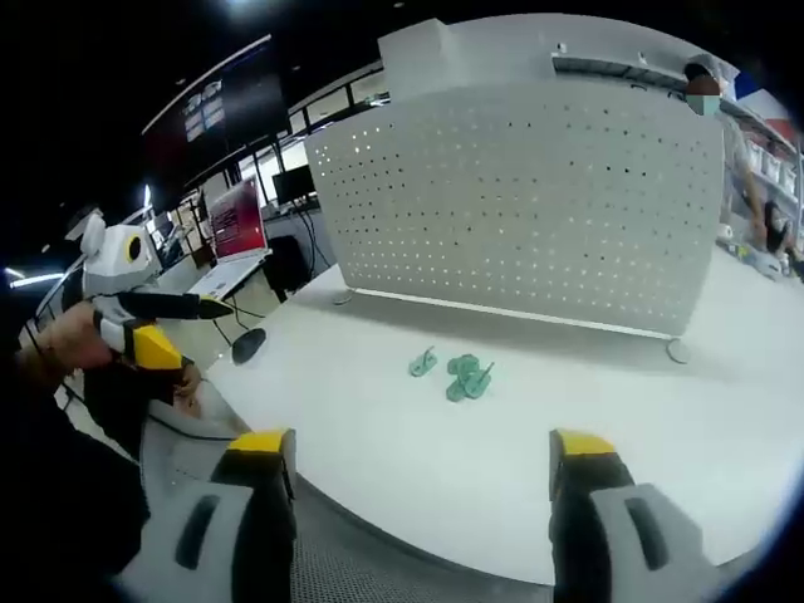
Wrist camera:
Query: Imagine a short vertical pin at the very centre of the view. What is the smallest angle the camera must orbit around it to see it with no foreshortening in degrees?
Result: 31
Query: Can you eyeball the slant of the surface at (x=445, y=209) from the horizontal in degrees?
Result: 89
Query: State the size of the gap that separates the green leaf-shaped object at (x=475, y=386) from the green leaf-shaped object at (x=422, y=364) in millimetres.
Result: 62
